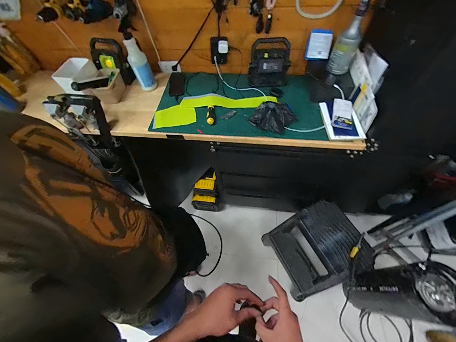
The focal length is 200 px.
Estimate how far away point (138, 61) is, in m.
0.939
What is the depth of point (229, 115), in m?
0.934
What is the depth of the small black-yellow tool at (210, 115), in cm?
92.1
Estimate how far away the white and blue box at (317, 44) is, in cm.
91.7
